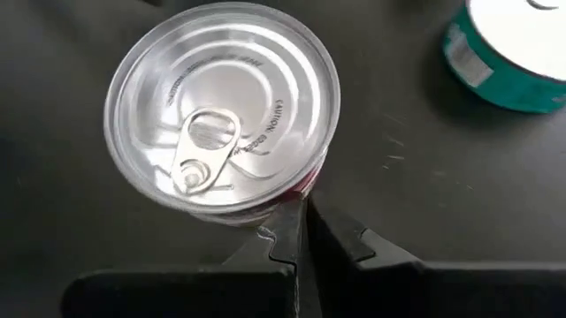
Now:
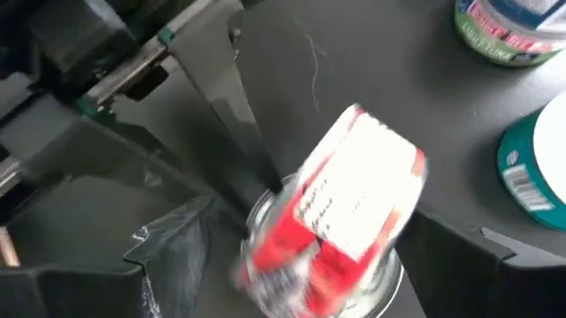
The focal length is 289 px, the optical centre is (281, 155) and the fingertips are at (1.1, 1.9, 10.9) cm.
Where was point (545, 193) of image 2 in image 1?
[483, 57]
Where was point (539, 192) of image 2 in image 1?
[476, 58]
